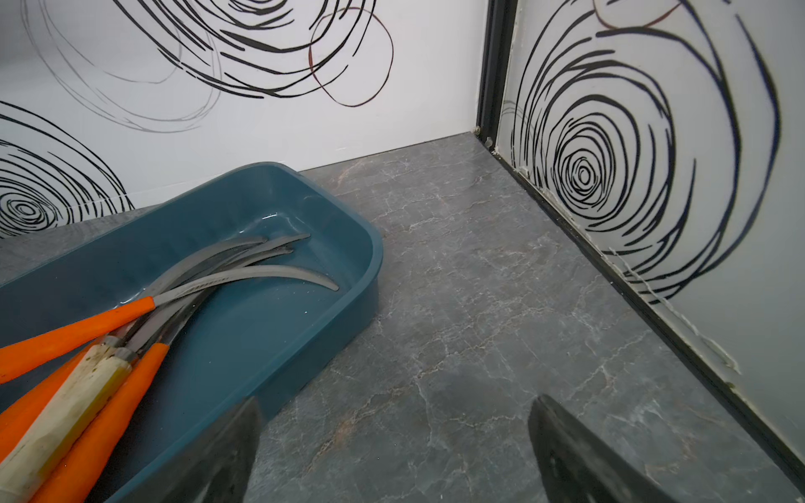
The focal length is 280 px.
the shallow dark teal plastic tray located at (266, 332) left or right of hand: left
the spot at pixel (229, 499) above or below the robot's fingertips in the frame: below
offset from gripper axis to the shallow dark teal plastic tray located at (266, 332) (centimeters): left: 12.0 and down: 9.0
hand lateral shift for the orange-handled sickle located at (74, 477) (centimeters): left: 19.2
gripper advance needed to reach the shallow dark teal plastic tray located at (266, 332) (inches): 5.4
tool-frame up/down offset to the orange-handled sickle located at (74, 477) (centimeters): down: 10.0
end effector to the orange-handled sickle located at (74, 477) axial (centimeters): 2.9
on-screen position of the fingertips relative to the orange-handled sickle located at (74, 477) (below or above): above
